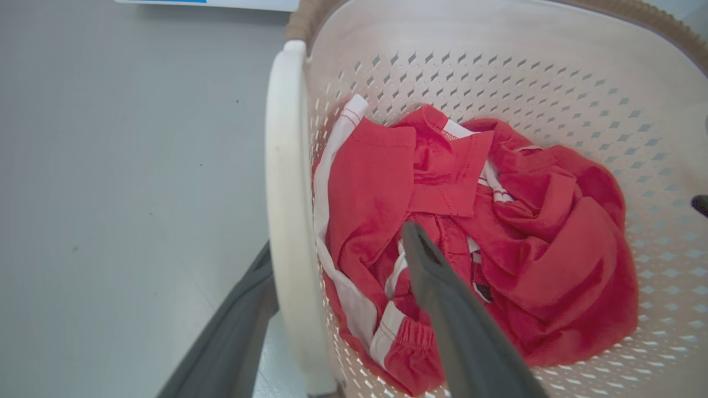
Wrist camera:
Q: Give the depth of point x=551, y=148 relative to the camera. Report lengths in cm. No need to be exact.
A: ~21cm
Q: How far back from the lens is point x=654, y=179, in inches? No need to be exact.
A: ~7in
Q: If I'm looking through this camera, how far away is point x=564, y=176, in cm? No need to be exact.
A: ~19cm
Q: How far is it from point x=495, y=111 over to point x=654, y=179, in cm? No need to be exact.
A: ~11cm
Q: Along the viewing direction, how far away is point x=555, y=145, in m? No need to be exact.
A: ~0.21m
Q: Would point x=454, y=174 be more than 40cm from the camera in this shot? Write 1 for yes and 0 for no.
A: 0
